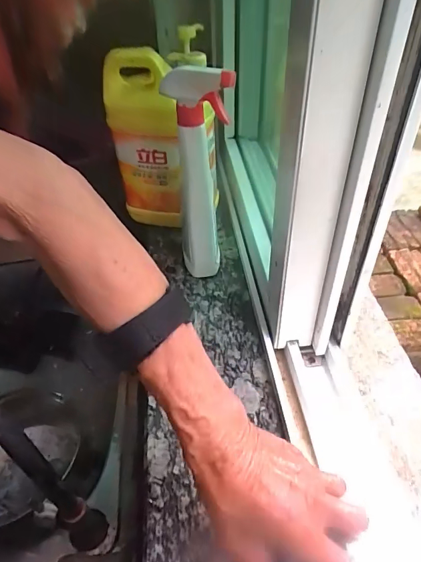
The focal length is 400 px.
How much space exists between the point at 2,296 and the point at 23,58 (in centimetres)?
41.6

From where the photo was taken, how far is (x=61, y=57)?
56.4 centimetres

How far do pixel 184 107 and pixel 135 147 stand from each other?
138 mm

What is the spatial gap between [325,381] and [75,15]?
52.3 centimetres

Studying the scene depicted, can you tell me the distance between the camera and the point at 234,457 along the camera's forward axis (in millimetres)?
264

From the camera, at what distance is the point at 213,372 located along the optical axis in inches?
11.06

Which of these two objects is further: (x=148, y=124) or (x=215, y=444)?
(x=148, y=124)

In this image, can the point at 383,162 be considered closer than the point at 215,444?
No

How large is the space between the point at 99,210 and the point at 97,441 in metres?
0.554

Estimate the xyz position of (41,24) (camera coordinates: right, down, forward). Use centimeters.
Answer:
(-22.5, -34.1, 53.6)

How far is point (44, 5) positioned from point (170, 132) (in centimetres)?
21.9

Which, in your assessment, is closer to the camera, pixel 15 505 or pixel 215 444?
pixel 215 444

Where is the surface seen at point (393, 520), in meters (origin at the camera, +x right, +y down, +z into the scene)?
(0.165, 0.215, 0.362)

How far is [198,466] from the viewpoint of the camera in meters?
0.262

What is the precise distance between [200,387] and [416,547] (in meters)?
0.259

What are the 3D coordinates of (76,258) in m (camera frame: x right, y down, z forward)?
(-0.077, -0.013, 0.232)

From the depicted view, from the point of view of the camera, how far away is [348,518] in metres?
0.274

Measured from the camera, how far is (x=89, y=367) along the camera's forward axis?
2.717 feet

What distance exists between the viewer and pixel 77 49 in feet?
1.784

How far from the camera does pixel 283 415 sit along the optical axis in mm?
416

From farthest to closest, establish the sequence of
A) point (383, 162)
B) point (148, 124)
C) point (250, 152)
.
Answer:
point (250, 152) → point (148, 124) → point (383, 162)

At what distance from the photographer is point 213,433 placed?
26.0 centimetres

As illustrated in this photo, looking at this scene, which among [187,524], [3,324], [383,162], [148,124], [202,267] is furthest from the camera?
[3,324]
